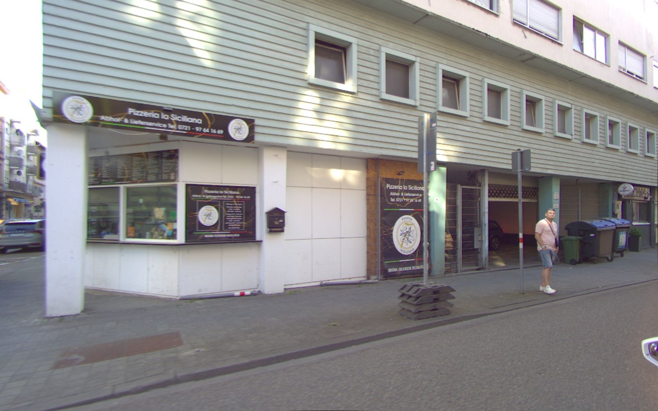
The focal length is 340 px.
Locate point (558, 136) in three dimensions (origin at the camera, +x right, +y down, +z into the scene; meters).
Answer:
(8.10, -2.47, 12.05)

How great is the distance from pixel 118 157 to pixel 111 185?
3.63ft

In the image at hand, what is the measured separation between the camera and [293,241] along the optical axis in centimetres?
759

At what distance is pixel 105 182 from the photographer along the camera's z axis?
7083mm

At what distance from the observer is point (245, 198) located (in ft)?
23.3

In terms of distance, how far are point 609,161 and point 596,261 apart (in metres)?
4.99

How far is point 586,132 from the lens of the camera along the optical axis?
1331cm

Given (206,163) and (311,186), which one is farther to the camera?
(311,186)

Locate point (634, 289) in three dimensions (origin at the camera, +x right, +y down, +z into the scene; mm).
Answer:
(6270, 1617, 6978)

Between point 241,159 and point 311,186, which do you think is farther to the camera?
point 311,186

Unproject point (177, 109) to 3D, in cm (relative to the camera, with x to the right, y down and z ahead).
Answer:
(-270, -166, 590)

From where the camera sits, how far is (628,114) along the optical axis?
15004 mm

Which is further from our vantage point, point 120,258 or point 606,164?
point 606,164

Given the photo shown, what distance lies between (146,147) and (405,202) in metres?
6.13

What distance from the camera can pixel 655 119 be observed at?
16618 millimetres

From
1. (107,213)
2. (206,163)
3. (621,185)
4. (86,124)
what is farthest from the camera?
(621,185)

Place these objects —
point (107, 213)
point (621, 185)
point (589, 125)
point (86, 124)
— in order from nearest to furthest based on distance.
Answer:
point (86, 124), point (107, 213), point (589, 125), point (621, 185)

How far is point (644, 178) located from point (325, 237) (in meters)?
16.9

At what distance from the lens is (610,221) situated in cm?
1218

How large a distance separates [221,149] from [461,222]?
7.15 m

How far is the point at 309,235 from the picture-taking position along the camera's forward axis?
7832 mm

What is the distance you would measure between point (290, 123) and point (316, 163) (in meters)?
1.32

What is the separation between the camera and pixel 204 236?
21.7ft
